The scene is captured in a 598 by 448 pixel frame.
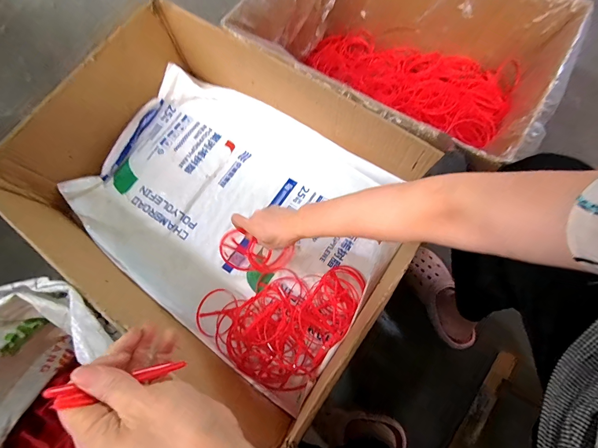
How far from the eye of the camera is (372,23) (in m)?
0.84

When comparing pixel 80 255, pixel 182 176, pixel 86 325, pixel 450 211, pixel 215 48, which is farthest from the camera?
pixel 182 176

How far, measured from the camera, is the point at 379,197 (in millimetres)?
375

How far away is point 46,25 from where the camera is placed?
1.05m

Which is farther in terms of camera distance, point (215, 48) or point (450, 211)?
point (215, 48)

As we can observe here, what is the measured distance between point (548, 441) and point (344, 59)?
34.55 inches

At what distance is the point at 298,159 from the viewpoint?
676 mm

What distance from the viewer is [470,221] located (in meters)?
0.32

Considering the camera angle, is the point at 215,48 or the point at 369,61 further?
the point at 369,61

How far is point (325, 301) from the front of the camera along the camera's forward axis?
22.68 inches

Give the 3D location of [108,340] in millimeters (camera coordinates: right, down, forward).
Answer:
(-259, 158, 423)

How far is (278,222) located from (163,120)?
0.45 meters

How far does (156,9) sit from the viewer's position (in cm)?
61.5

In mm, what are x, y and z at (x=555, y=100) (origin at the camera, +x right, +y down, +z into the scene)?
(437, -210, 532)

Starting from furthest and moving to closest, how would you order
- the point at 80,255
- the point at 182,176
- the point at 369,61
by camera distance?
the point at 369,61
the point at 182,176
the point at 80,255

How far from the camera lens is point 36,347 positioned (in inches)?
22.18

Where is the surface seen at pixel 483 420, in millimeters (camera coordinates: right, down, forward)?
(376, 401, 636)

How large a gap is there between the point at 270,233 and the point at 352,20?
2.311 feet

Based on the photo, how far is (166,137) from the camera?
71.7cm

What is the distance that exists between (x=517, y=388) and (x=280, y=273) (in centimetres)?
54.5

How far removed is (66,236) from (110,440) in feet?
1.72

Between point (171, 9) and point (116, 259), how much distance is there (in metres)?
0.50

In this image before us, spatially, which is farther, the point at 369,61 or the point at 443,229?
the point at 369,61
